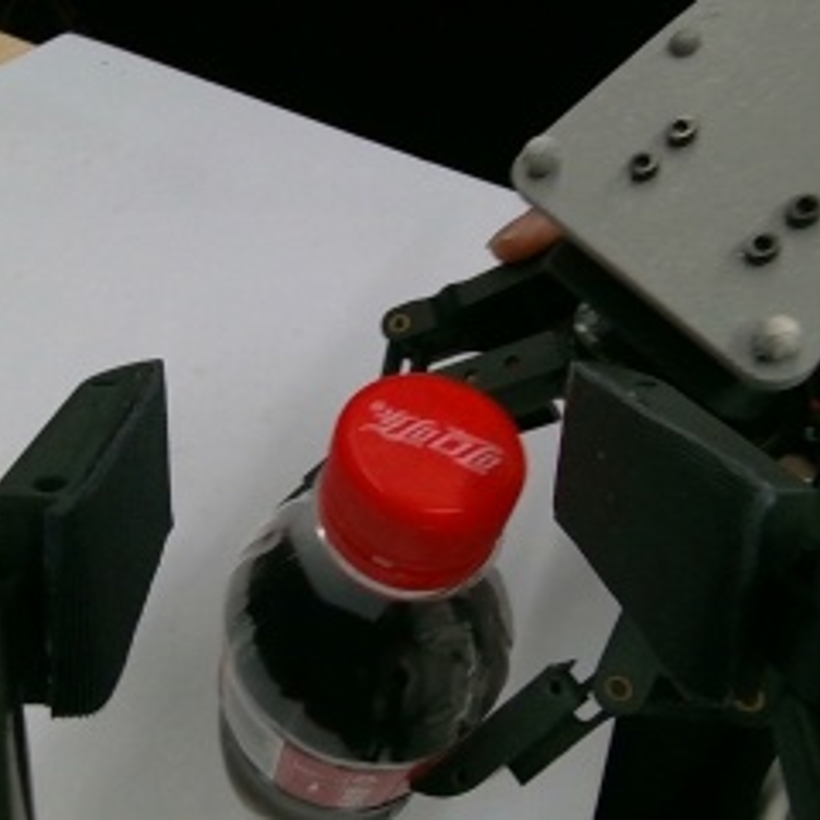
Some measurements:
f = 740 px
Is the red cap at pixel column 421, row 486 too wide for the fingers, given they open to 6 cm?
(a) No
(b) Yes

a

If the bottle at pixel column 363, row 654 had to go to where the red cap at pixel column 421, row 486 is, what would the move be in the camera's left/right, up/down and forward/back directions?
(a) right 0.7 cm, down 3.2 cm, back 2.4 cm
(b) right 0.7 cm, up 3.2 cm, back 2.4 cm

b

